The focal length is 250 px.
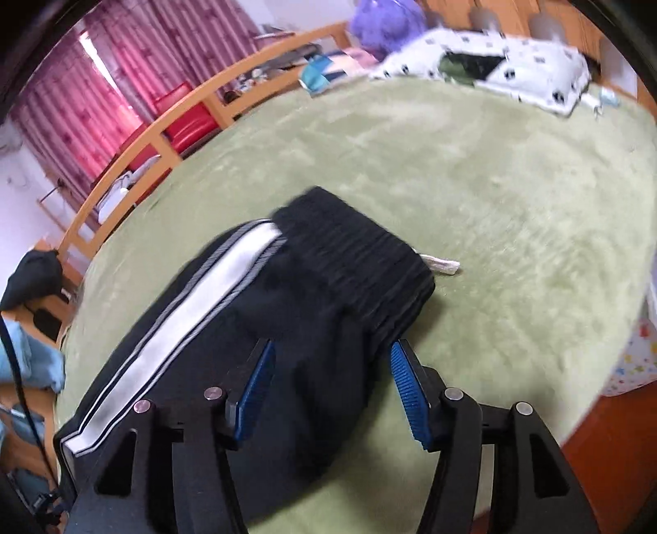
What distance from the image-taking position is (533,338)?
0.430 ft

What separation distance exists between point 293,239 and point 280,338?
6.9 centimetres

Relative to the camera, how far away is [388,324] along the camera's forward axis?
0.462 feet

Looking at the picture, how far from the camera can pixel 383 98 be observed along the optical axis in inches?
18.62

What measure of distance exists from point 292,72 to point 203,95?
1.296 ft

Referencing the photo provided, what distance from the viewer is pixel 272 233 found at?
19.0 cm

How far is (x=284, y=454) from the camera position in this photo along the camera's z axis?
13.7 centimetres

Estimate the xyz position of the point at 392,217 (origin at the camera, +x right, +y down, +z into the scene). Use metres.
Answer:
(0.058, -0.062, 0.242)

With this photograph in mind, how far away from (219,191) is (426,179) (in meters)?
0.43

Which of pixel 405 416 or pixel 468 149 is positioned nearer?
pixel 405 416

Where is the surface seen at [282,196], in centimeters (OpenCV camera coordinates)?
(-7.5, -12.3, 35.6)

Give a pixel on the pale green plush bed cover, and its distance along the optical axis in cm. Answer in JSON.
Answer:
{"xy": [472, 185], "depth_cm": 22.5}

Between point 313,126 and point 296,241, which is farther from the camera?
point 313,126

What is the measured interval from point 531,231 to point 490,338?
0.11 metres

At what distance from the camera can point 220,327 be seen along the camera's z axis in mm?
194

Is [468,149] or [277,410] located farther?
[468,149]

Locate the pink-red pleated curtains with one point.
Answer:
(82, 81)

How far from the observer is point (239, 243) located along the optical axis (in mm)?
203

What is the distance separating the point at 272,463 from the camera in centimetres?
13.5
